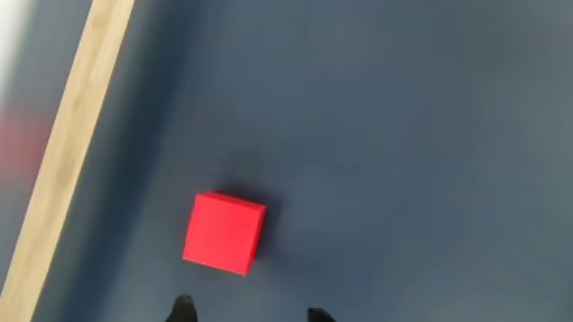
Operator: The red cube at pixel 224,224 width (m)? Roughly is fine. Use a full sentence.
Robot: The red cube at pixel 224,224 is roughly 0.03 m across.
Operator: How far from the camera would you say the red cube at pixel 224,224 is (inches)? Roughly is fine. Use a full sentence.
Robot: From where the picture was taken, the red cube at pixel 224,224 is about 7 in away.
